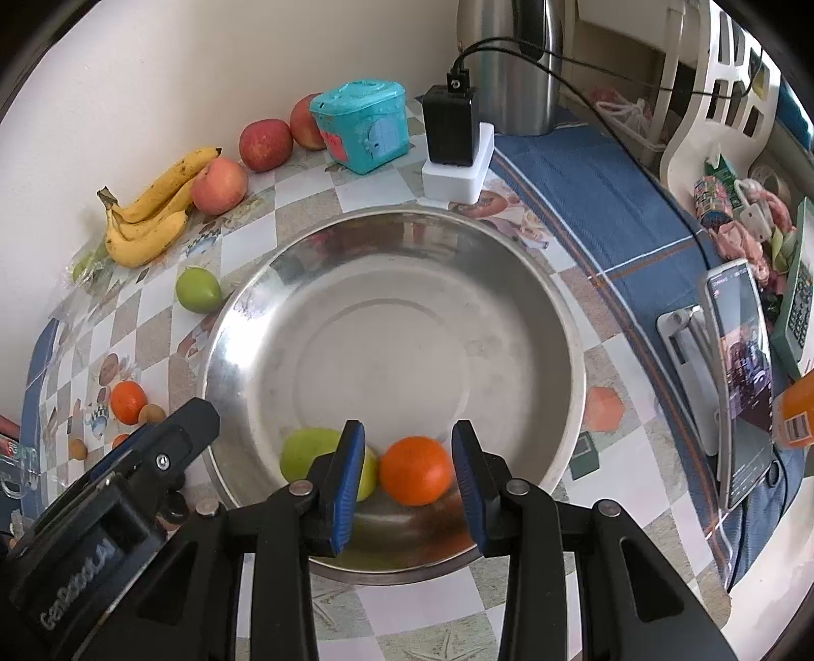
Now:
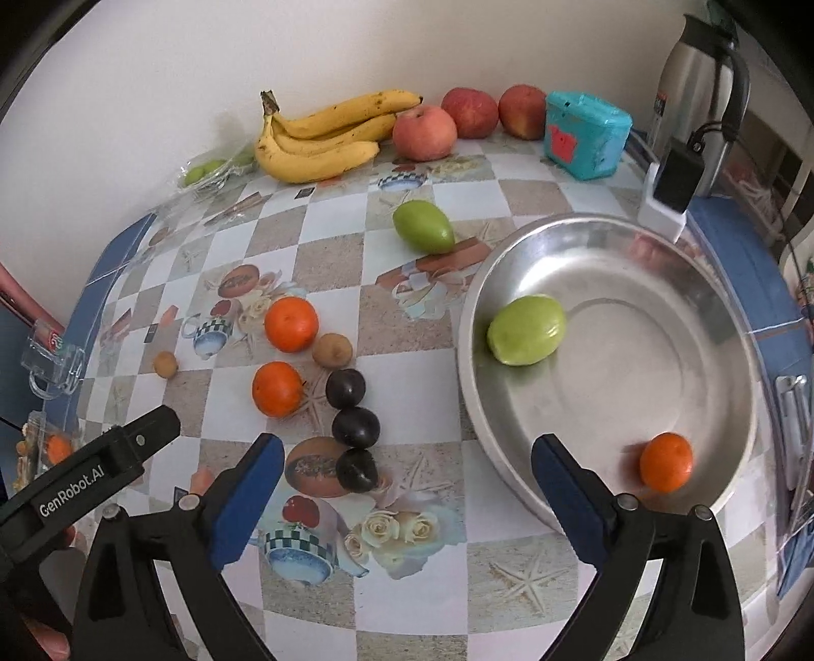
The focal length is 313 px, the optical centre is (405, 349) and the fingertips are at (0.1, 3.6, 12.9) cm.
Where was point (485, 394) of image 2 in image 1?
[222, 438]
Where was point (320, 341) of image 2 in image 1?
[141, 412]
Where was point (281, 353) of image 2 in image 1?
[125, 426]
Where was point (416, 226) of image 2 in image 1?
[187, 295]
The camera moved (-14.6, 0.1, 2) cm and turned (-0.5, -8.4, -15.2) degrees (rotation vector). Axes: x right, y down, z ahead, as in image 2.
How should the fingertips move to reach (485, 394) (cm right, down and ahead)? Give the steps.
In image 1: (222, 438)
Lens distortion: too large to triangulate
Estimated depth ~ 16.4 cm
Right of the camera = (x - centre x) * depth / focal length = (485 - 405) * 16.4 / 313 = 4.2 cm
Down from the camera = (y - centre y) * depth / focal length = (394 - 349) * 16.4 / 313 = 2.4 cm
From the fingertips = (right, down, depth) - fingertips = (4.2, 2.4, 16.4) - (0.1, 3.6, 12.9) = (4.1, -1.2, 3.5) cm
Between the fingers? no
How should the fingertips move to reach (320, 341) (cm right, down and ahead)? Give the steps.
In image 1: (141, 412)
Lens distortion: too large to triangulate
Estimated depth ~ 20.3 cm
Right of the camera ~ -5.7 cm
Down from the camera ~ -0.5 cm
From the fingertips = (right, down, depth) - fingertips = (-5.7, -0.5, 20.3) - (0.1, 3.6, 12.9) = (-5.8, -4.1, 7.4) cm
Between the fingers? no
